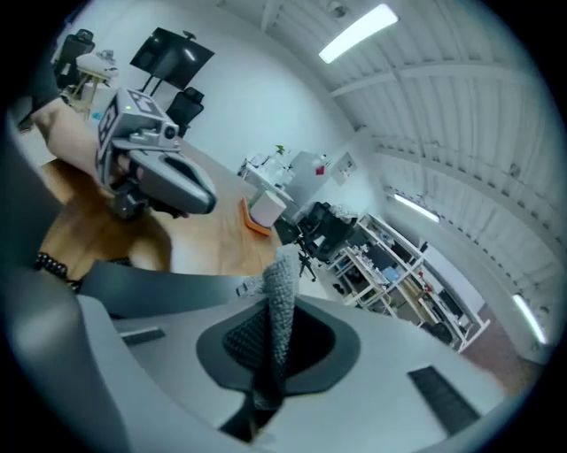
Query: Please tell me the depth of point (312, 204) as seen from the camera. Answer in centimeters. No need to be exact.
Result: I'd say 298 centimeters.
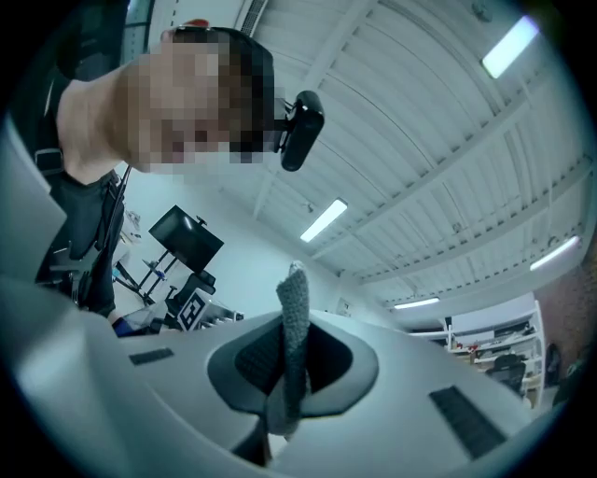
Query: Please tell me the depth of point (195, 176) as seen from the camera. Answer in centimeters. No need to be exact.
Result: I'd say 296 centimeters.
